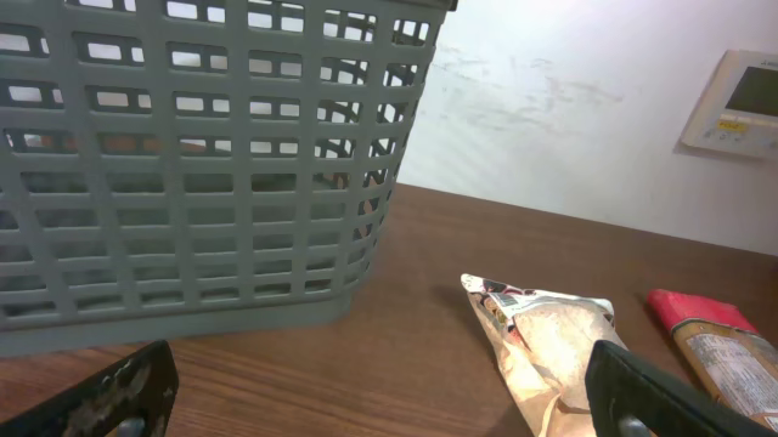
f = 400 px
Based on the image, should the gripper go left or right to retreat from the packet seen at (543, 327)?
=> left
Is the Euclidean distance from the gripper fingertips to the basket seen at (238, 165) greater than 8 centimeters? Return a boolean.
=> true
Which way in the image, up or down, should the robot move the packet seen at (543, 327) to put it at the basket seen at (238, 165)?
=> up
